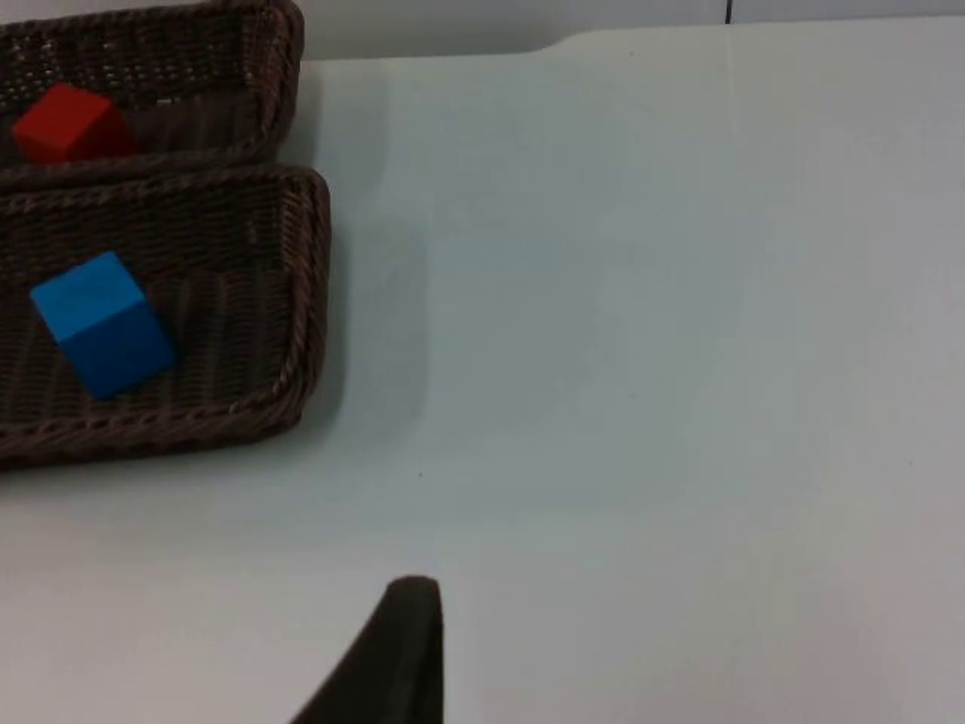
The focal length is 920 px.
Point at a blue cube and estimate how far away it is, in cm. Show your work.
Location: (95, 309)
Opposite edges: (72, 268), (135, 384)
Size in pixels = √((135 - 72)² + (384 - 268)²) = 132 px
Physical size ≈ 7.0 cm
Distance = focal length · physical size / size in pixels = 920 · 7.0 / 132 = 48.8 cm
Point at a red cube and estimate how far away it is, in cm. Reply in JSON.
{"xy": [76, 124], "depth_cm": 59.5}
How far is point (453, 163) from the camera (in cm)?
64.0
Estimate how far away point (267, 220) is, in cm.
55.9
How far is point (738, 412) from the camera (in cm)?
47.8
